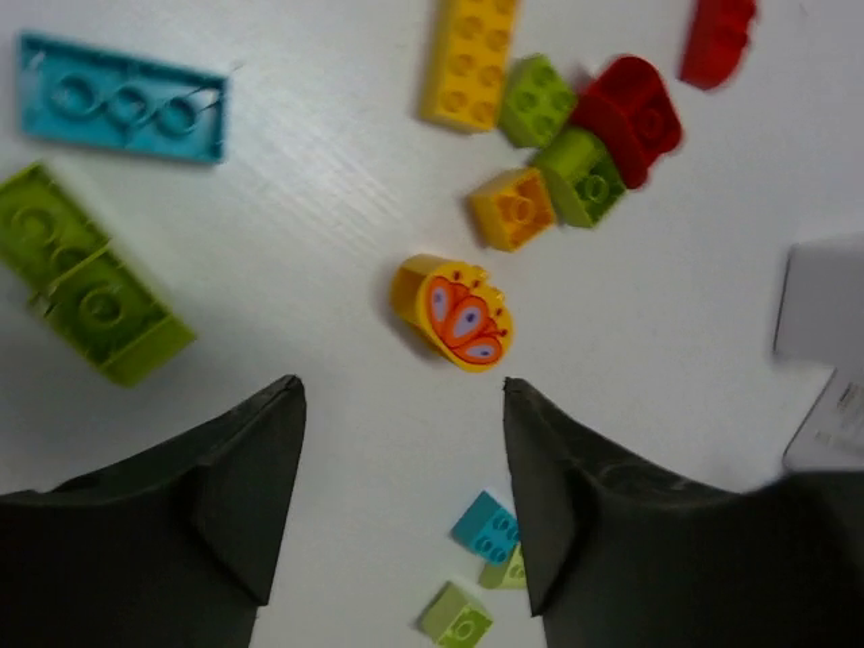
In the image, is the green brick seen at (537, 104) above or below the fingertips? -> above
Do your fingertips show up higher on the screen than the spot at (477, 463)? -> yes
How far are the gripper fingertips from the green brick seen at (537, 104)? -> ~0.180 m
